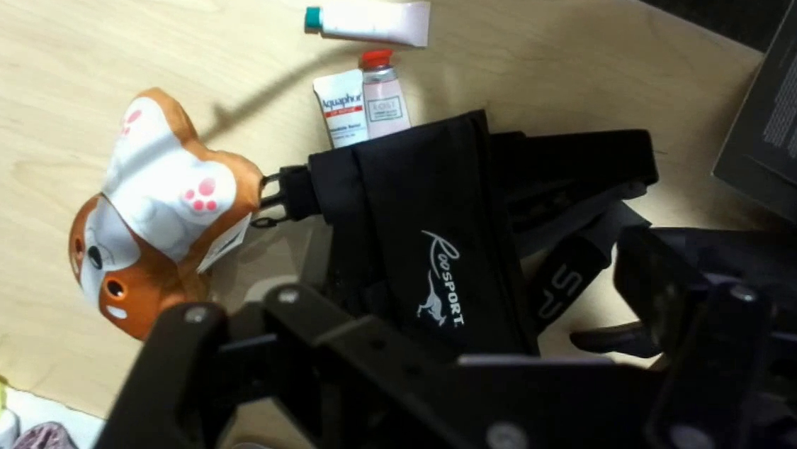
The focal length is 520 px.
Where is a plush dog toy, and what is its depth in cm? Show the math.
Pixel: (163, 223)
Endpoints: (97, 307), (203, 145)
Span in the image = sqrt((203 - 97)**2 + (307 - 145)**2) = 194 px
Real span ~ 10.4 cm
Distance = focal length * real span / span in the image = 520 * 10.4 / 194 = 27.9 cm
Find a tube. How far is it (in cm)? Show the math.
Pixel: (389, 22)
Endpoints: (304, 23), (428, 24)
Span in the image = sqrt((428 - 304)**2 + (24 - 23)**2) = 124 px
Real span ~ 7.1 cm
Distance = focal length * real span / span in the image = 520 * 7.1 / 124 = 29.8 cm
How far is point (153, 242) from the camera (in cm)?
26.3
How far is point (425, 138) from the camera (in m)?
0.278
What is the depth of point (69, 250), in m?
0.299
